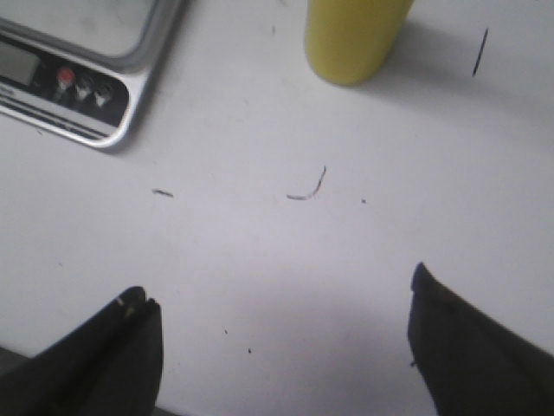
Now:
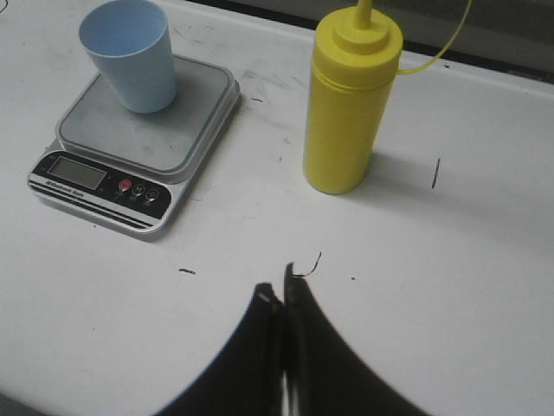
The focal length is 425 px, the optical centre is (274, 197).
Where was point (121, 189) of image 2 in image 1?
[63, 83]
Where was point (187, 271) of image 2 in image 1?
[163, 193]
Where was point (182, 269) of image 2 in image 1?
[156, 190]
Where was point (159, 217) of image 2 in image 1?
[117, 124]
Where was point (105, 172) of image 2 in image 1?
[37, 59]
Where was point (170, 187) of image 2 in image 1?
[126, 79]
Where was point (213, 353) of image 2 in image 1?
[199, 288]
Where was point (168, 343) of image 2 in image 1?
[146, 277]
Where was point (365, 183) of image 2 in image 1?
[387, 68]
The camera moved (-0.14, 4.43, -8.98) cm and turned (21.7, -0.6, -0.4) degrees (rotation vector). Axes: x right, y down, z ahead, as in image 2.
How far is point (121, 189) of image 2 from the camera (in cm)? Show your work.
In image 1: (63, 83)
Lens distortion: small
Without the rotation = (63, 83) rotated by (-21.7, 0.6, 0.4) degrees = (75, 246)
Parallax in y = 246 - 189 = 57 px
Pixels from centre = 246 - 197 = 49 px
Depth = (focal length × move down - pixels from centre × move ahead) / parallax = (425 × 4.43 - 49 × (-8.98)) / 57 = (1882.75 - (-440.02)) / 57 = 2322.77 / 57 = 40.8 cm
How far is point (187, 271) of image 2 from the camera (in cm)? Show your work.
In image 1: (163, 193)
Lens distortion: small
Without the rotation = (163, 193) rotated by (-21.7, 0.6, 0.4) degrees = (159, 360)
Parallax in y = 360 - 271 = 89 px
Pixels from centre = 360 - 197 = 163 px
Depth = (focal length × move down - pixels from centre × move ahead) / parallax = (425 × 4.43 - 163 × (-8.98)) / 89 = (1882.75 - (-1463.74)) / 89 = 3346.49 / 89 = 37.6 cm
